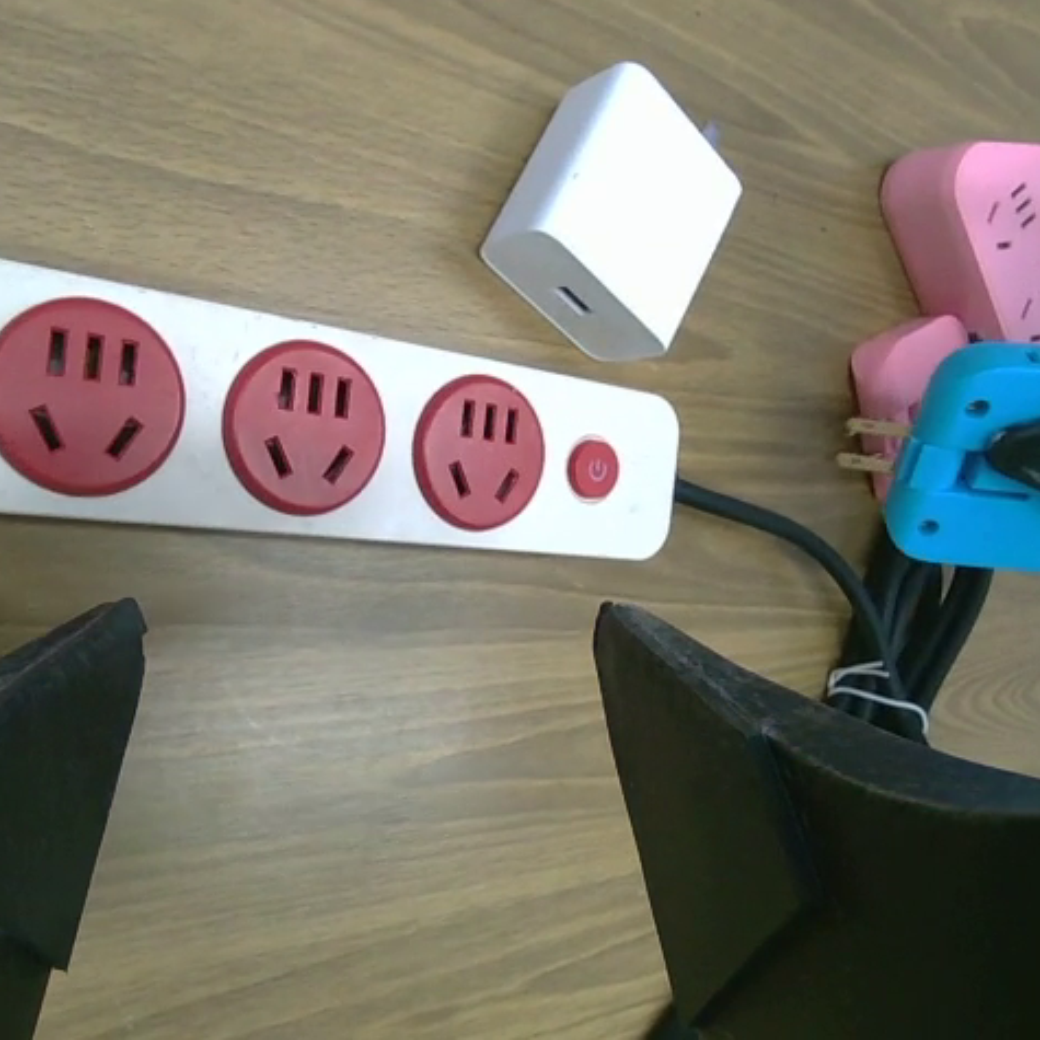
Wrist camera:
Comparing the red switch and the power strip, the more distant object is the red switch.
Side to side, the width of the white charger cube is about 2 inches.
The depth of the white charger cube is 9 inches.
